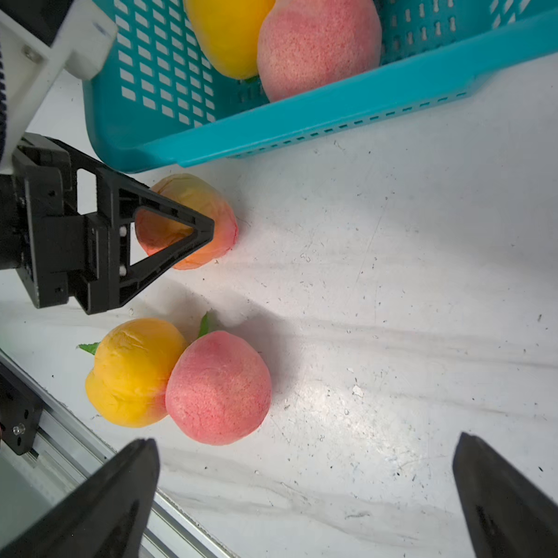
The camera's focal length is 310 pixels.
Is the peach at pixel x=158, y=231 sitting left or right of the fingertips? Answer: left
Is the teal perforated plastic basket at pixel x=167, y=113 sitting left or right of the fingertips? Answer: left
How far forward is the peach at pixel x=158, y=231, measured from the fingertips along where the gripper points in centimeters? Answer: 13.6 cm
What's the remaining forward stroke to the teal perforated plastic basket in centimeters? Answer: 18.3 cm
